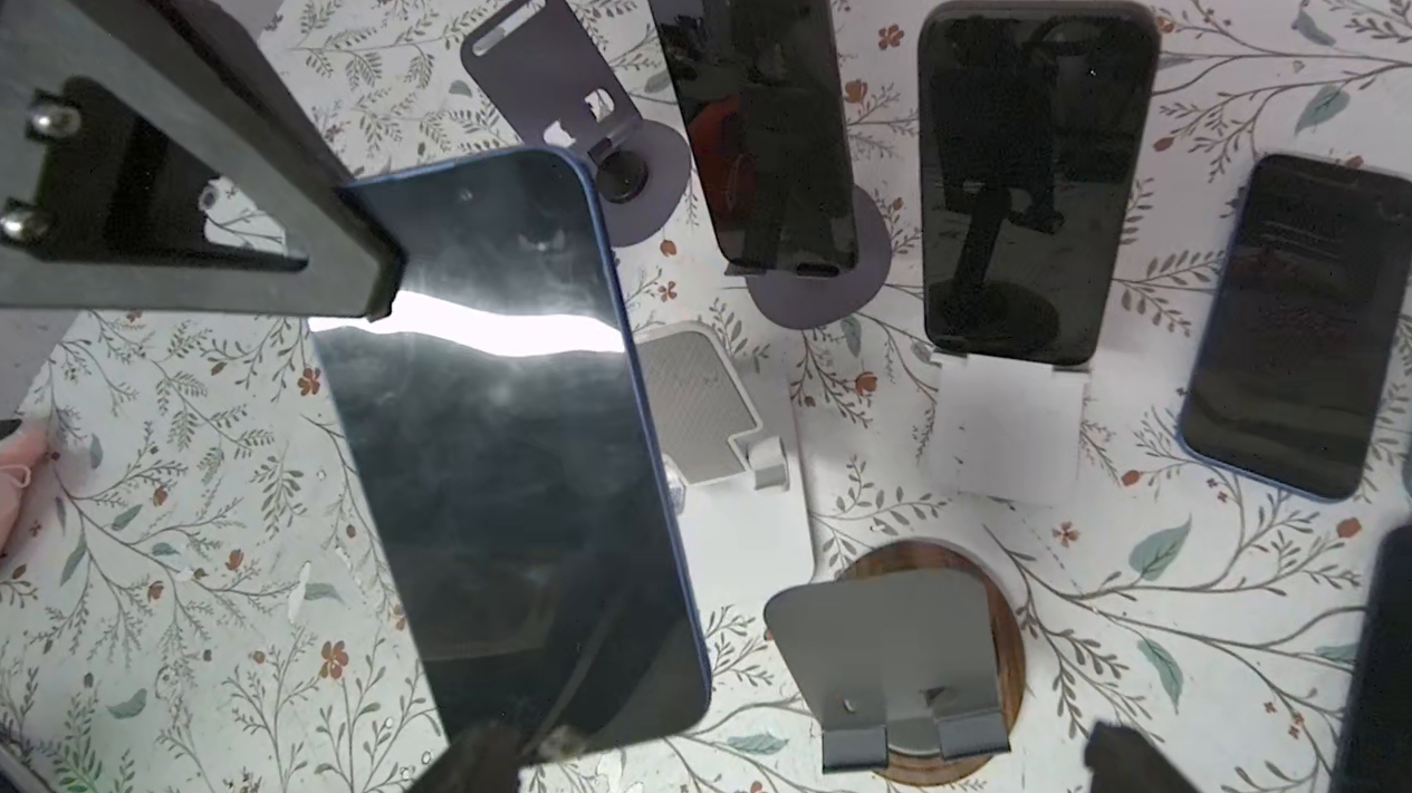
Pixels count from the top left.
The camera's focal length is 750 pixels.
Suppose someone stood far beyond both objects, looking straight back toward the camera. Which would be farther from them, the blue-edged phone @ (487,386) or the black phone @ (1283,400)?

the blue-edged phone

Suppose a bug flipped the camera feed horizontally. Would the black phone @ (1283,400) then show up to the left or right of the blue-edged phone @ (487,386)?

left

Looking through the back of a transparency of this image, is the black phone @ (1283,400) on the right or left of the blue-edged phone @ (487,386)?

left

